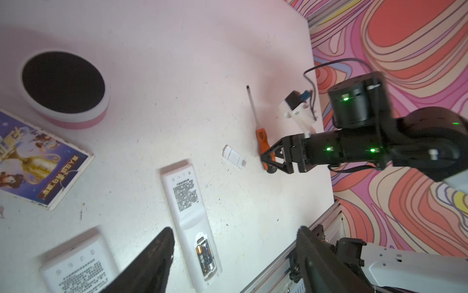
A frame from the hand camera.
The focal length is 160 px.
From the camera's view, to reach the white remote control at [179, 180], which way must the screwdriver at [262, 138] travel horizontally? Left.
Is the screwdriver at [262, 138] a place that the white remote control at [179, 180] reaches by moving closer to the camera or farther from the camera? Farther.
